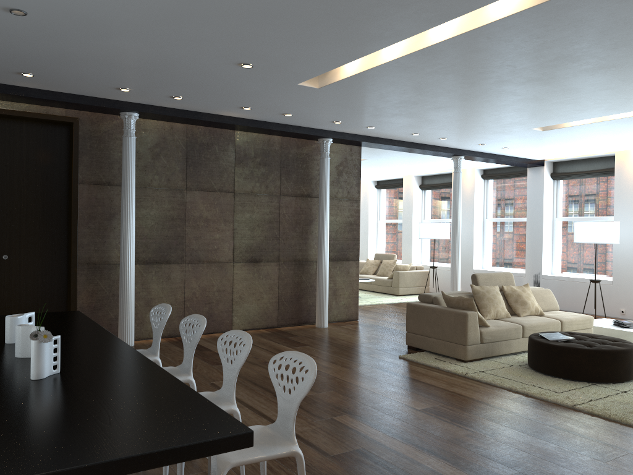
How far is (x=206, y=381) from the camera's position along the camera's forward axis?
527 centimetres

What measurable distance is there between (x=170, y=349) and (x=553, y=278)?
7834 mm

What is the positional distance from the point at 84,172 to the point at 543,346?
5666 mm

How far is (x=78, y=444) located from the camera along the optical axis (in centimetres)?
183

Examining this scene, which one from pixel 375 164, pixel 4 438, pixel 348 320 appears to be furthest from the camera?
pixel 375 164

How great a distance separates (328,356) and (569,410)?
8.90ft

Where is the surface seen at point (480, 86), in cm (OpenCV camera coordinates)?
(170, -156, 567)

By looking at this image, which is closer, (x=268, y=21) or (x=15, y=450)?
(x=15, y=450)

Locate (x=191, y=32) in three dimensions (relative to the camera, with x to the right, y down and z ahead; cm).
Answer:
(-97, -160, 428)

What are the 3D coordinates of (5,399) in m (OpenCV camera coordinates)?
(-1.30, 0.68, 2.29)

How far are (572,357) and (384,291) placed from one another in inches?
303

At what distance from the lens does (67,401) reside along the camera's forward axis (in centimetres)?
228

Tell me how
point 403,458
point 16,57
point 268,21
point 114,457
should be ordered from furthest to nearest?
1. point 16,57
2. point 268,21
3. point 403,458
4. point 114,457

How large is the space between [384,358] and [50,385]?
4.44m

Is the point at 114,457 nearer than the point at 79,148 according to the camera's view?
Yes

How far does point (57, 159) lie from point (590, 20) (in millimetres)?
5966

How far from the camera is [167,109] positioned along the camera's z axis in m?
6.89

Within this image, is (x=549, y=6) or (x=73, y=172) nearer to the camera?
(x=549, y=6)

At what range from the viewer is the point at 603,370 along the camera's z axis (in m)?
5.36

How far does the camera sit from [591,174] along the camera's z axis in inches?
416

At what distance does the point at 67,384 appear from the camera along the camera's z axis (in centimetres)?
253

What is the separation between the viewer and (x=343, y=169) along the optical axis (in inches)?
352

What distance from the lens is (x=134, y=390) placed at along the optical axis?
2451 mm
